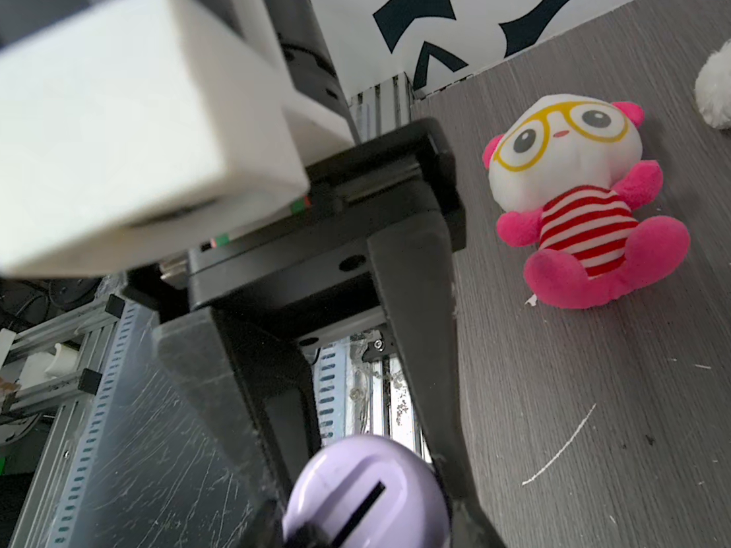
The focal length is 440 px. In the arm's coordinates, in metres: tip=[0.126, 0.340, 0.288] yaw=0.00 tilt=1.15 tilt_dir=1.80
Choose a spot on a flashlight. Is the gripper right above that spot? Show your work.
Flashlight: pixel (371, 519)
Going straight down, the gripper lands at: (384, 520)
Gap right in the picture ≈ -0.003 m
Gap up in the picture ≈ 0.001 m
Picture right, in the arm's axes = (cos(yaw), sin(yaw)) = (cos(0.00), sin(0.00)) = (1.000, 0.000)
Picture up, in the arm's axes = (-sin(yaw), cos(yaw)) = (0.000, 1.000)
Move = gap right × picture right + gap up × picture up = -0.003 × (1.000, 0.000) + 0.001 × (0.000, 1.000) = (-0.003, 0.001) m
Target = tip + move = (0.126, 0.340) + (-0.003, 0.001) = (0.123, 0.341) m
Distance to move = √((-0.003)² + 0.001²) = 0.003 m
Lined up (within 0.02 m)? 0.003 < 0.02, so yes
